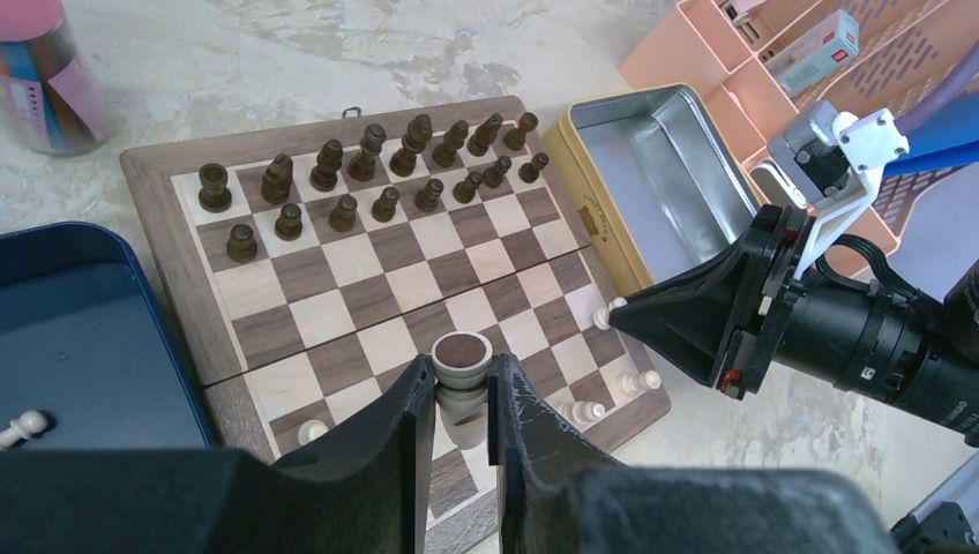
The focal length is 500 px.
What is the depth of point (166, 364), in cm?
27.0
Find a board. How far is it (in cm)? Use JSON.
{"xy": [311, 320], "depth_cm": 28.8}
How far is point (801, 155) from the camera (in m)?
0.219
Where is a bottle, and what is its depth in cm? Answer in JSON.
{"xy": [49, 91], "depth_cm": 23.8}
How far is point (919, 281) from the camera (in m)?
0.677
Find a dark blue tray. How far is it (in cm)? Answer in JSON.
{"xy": [92, 369], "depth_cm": 25.5}
